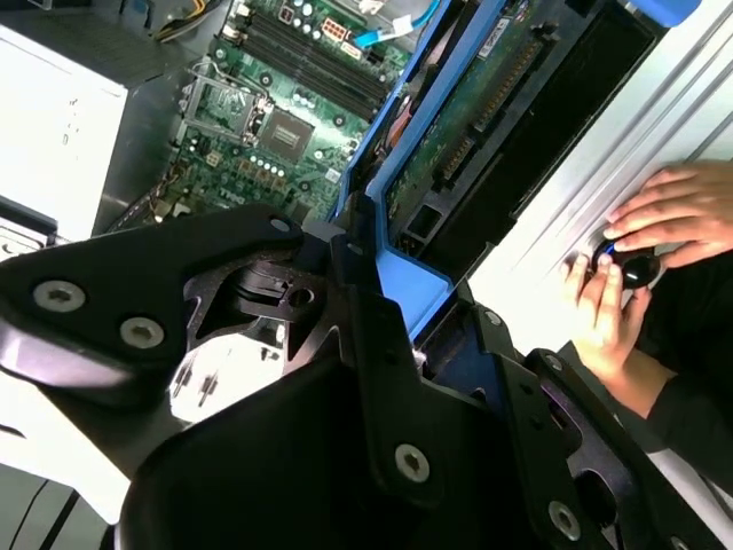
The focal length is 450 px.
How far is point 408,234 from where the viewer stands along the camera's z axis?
0.454 ft

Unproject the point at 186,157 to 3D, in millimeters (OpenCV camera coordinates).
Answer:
(-175, -113, 442)

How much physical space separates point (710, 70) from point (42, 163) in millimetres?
564

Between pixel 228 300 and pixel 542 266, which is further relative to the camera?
pixel 542 266

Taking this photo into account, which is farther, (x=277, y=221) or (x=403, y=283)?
(x=403, y=283)

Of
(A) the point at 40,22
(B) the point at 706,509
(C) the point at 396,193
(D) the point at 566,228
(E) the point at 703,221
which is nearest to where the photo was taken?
(C) the point at 396,193

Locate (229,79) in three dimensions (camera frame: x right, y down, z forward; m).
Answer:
(-0.120, -0.171, 0.399)

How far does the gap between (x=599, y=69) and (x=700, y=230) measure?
0.42 meters

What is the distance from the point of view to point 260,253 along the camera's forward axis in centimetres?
10.1

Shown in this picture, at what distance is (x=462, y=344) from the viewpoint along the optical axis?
0.414 feet

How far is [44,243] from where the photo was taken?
32.4 cm

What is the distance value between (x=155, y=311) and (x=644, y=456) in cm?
10.4

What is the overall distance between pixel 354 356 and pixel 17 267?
54mm

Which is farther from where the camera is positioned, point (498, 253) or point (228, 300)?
point (498, 253)

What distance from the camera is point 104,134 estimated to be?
0.29 m

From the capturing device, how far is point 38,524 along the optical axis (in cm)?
112.5

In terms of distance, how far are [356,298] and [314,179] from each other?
37.7 cm

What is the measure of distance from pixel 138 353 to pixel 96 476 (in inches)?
0.74

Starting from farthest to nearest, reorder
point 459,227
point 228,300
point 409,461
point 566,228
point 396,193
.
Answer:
point 566,228
point 396,193
point 459,227
point 228,300
point 409,461

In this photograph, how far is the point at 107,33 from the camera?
33.3 centimetres

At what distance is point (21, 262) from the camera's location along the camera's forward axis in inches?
2.65

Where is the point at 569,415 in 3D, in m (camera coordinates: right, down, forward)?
(0.050, 0.035, 0.110)

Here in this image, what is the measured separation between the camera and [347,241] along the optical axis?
0.12 metres
